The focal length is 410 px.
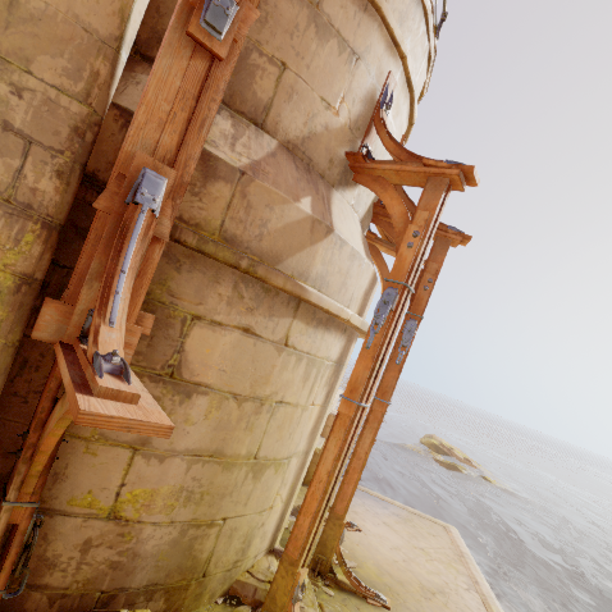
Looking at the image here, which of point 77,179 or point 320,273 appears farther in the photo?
point 320,273

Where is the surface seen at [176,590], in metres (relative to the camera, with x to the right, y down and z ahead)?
(-1.21, 2.66, 3.60)

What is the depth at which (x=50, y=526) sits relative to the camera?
297 cm

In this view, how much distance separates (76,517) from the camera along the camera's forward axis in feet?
9.96

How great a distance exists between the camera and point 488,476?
29866 mm

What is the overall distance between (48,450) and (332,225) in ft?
9.78

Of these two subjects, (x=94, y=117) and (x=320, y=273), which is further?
(x=320, y=273)

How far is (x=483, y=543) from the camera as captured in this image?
16.7 meters

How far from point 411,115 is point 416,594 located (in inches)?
268

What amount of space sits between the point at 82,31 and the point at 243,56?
4.53ft

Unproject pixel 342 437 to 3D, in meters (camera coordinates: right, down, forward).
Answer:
(0.35, 1.28, 3.87)

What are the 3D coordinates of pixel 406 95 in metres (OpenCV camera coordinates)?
(1.25, -2.60, 5.37)

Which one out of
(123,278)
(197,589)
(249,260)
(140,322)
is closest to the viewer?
(123,278)

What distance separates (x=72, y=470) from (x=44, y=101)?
255cm

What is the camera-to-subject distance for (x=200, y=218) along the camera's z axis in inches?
129

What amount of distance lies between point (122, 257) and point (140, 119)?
0.85 m

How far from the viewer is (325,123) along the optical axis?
4273 millimetres

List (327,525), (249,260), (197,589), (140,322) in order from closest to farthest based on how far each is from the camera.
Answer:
(140,322) → (249,260) → (197,589) → (327,525)

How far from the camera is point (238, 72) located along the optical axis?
3.71 meters

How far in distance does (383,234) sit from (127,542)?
5815 mm

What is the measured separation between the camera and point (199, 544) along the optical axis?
145 inches

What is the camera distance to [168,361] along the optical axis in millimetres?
3260

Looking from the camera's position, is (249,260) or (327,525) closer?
(249,260)
